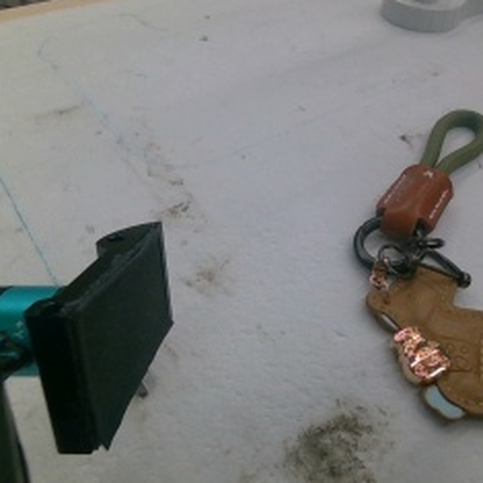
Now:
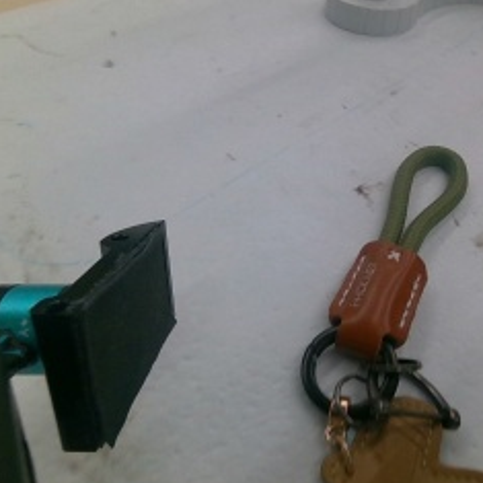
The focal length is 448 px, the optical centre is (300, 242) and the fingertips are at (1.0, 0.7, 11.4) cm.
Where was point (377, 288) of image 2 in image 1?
[414, 192]
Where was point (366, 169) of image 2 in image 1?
[409, 124]
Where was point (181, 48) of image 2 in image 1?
[262, 31]
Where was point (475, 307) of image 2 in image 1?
out of view
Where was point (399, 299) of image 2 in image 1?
[430, 199]
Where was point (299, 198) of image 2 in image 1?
[354, 139]
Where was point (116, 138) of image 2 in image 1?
[212, 89]
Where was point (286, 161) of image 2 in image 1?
[345, 114]
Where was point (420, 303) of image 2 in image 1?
[447, 207]
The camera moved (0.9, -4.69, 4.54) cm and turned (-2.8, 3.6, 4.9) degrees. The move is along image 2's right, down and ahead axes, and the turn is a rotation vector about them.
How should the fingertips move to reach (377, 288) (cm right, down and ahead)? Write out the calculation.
In image 1: (414, 192)
Lens distortion: small
With the camera's turn undone = (414, 192) rotated by (2.8, -3.6, -4.9) degrees = (380, 162)
Disparity in y = 162 - 288 = -126 px
Pixels from centre = 162 - 242 = -80 px
Depth = (focal length · move down - pixels from centre · move ahead) / disparity = (448 · (-4.69) - (-80) · 4.54) / (-126) = (-2101.12 - (-363.2)) / (-126) = -1737.92 / (-126) = 13.8 cm
Right of the camera = (x - centre x) · depth / focal length = (377 - 300) · 13.8 / 448 = 2.4 cm
Down from the camera = (y - centre y) · depth / focal length = (288 - 242) · 13.8 / 448 = 1.4 cm
Offset = (right, down, depth) - fingertips = (2.4, 1.4, 13.8) - (1.0, 0.7, 11.4) = (1.4, 0.7, 2.4) cm
Would closing now pinch that exact spot? no
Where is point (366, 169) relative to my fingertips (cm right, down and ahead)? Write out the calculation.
In image 1: (409, 124)
Lens distortion: small
With the camera's turn undone = (409, 124) rotated by (2.8, -3.6, -4.9) degrees = (370, 94)
Disparity in y = 94 - 169 = -75 px
Pixels from centre = 94 - 242 = -148 px
Depth = (focal length · move down - pixels from centre · move ahead) / disparity = (448 · (-4.69) - (-148) · 4.54) / (-75) = (-2101.12 - (-671.92)) / (-75) = -1429.2 / (-75) = 19.1 cm
Right of the camera = (x - centre x) · depth / focal length = (366 - 300) · 19.1 / 448 = 2.8 cm
Down from the camera = (y - centre y) · depth / focal length = (169 - 242) · 19.1 / 448 = -3.1 cm
Offset = (right, down, depth) - fingertips = (2.8, -3.1, 19.1) - (1.0, 0.7, 11.4) = (1.8, -3.8, 7.7) cm
Would closing now pinch that exact spot? no
